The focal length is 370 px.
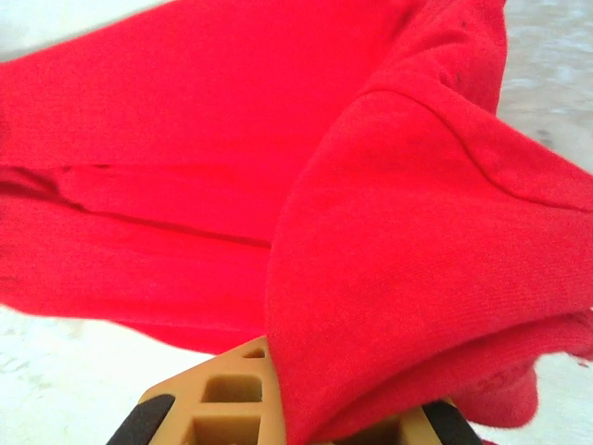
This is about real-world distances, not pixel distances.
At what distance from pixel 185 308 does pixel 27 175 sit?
0.169 m

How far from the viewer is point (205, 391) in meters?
0.066

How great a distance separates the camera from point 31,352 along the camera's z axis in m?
0.327

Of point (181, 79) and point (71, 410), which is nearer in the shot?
point (181, 79)

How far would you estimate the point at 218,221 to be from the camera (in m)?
0.248

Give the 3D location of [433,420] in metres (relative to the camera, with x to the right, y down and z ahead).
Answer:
(0.022, 0.031, 0.057)

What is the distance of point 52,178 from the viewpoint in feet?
0.926

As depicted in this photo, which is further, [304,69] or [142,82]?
[142,82]

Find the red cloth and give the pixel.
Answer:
[417, 233]

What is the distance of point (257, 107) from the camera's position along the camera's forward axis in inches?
9.16

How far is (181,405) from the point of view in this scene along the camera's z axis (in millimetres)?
61

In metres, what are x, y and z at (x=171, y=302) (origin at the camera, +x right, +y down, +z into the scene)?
(-0.089, 0.060, 0.264)

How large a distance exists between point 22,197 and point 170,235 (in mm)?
133

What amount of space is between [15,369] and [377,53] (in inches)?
15.95

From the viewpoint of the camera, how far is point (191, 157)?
24.8cm

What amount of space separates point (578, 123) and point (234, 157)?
19.8cm

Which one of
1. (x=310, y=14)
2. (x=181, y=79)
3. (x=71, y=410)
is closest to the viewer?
(x=310, y=14)

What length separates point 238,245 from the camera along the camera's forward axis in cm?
24.6
